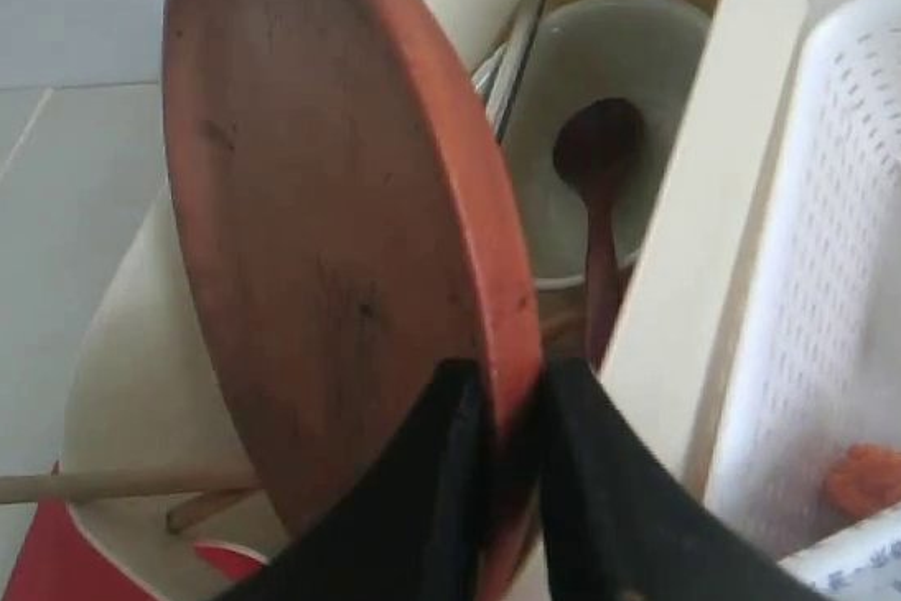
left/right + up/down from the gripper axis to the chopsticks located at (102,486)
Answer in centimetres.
Move the gripper 11.3 centimetres left and 8.2 centimetres down.
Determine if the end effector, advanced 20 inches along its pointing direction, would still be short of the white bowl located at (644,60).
nope
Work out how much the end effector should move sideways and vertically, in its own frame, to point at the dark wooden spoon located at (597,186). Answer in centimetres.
You'd move 3.4 centimetres right and 3.1 centimetres down.
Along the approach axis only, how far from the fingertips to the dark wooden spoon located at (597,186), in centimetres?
18.7 centimetres or so.
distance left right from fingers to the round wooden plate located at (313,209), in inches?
Best guess: 1.6 inches left.
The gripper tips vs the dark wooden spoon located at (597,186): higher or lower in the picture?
The gripper tips are lower in the picture.
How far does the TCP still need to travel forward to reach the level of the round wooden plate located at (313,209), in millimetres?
58 millimetres more.
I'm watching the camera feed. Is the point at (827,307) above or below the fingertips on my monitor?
The point at (827,307) appears above the fingertips in the image.
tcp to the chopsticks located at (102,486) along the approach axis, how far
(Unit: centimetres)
It's 8.5 centimetres.
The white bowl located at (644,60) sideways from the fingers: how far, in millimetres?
Just about 54 millimetres right.
